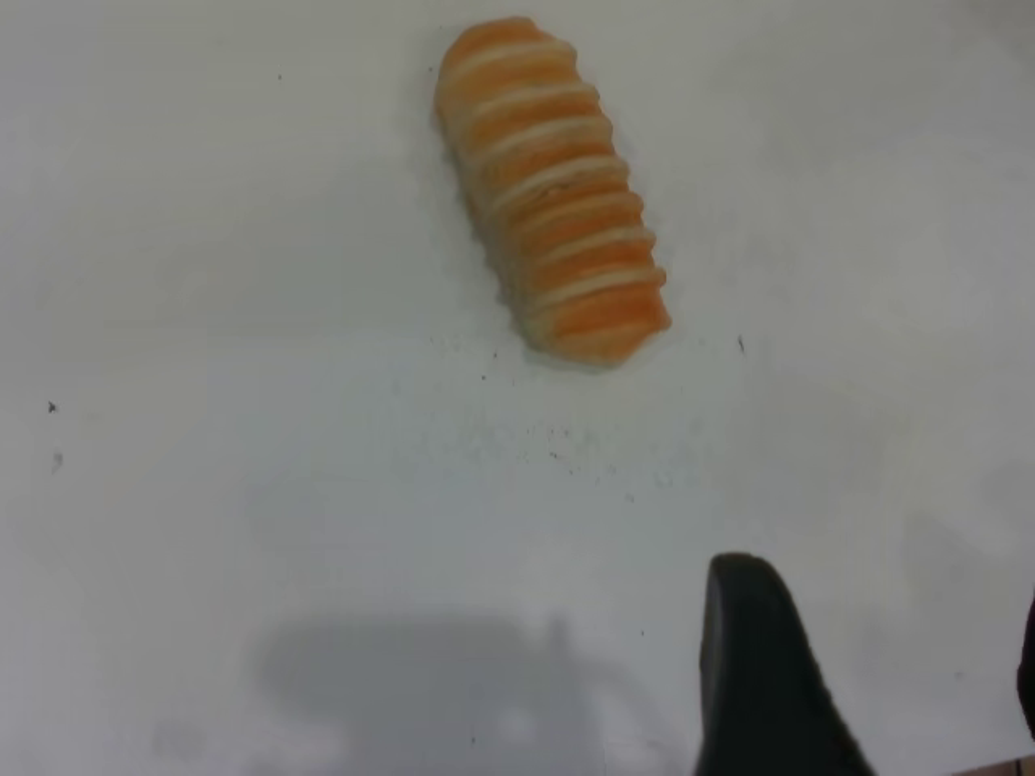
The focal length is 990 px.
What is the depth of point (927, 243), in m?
0.435
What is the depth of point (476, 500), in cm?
38.7
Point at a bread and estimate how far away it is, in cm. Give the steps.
Pixel: (555, 209)
Edges: (478, 222), (625, 163)
Span in the image = √((625 - 478)² + (222 - 163)²) = 158 px
Actual span ≈ 6.3 cm
Depth = focal length · actual span / span in the image = 990 · 6.3 / 158 = 39.5 cm
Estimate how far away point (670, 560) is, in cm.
38.9
